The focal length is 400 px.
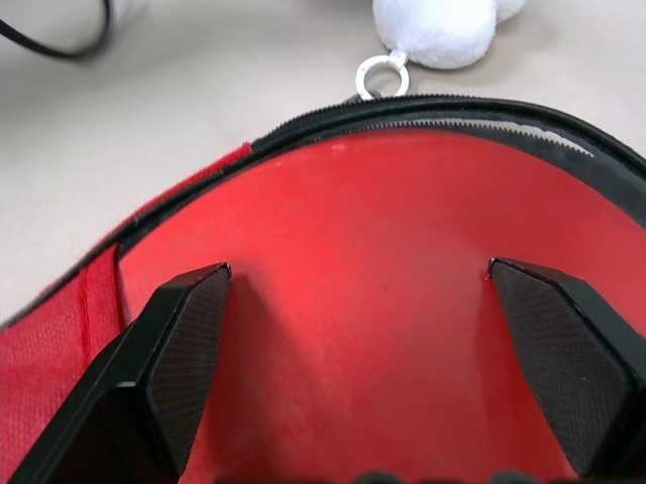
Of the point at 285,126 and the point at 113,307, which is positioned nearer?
the point at 113,307

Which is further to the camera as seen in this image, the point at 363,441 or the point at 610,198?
the point at 610,198

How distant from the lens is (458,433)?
84 mm

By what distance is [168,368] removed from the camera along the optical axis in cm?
6.5

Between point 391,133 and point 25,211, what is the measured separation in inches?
5.64

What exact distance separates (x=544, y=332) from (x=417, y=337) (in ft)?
0.091

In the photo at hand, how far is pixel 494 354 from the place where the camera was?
9.3cm

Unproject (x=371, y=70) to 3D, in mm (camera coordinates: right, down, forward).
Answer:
(24, -74, 172)

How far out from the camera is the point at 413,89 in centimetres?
16.9

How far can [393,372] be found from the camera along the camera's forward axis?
0.300ft

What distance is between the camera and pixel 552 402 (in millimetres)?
75

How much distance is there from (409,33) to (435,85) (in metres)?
0.024

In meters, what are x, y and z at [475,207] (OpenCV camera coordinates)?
(0.045, -0.010, 0.112)

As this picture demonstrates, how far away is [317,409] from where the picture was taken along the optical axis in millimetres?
90

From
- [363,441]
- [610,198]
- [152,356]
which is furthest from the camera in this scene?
[610,198]

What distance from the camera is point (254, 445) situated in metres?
0.087

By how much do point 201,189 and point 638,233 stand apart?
130 mm

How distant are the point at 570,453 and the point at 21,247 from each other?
0.177 metres

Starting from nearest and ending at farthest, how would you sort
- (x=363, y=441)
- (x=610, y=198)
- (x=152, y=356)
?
1. (x=152, y=356)
2. (x=363, y=441)
3. (x=610, y=198)

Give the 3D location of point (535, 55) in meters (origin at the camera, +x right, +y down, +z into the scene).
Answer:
(0.100, -0.085, 0.181)

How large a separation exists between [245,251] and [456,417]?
0.065m

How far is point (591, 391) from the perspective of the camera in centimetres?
6.5

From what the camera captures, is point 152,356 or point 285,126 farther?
point 285,126
